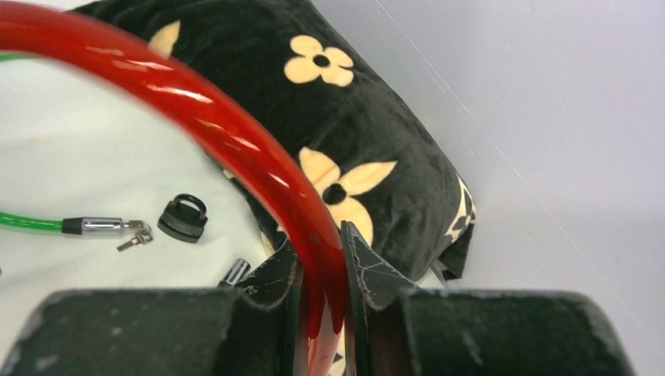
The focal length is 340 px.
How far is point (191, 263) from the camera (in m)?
0.45
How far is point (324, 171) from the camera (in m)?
0.44
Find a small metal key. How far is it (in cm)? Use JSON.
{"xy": [144, 238], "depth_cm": 43.0}
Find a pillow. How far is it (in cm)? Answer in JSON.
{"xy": [262, 46], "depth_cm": 46.3}
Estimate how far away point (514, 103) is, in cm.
52.8
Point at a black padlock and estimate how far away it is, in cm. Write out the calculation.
Location: (183, 219)
Endpoints: (165, 208), (203, 227)
Span in pixels = √((203 - 165)² + (227 - 208)²) = 42 px
Actual span ≈ 5.1 cm
Distance = focal length × actual span / span in pixels = 340 × 5.1 / 42 = 41.3 cm
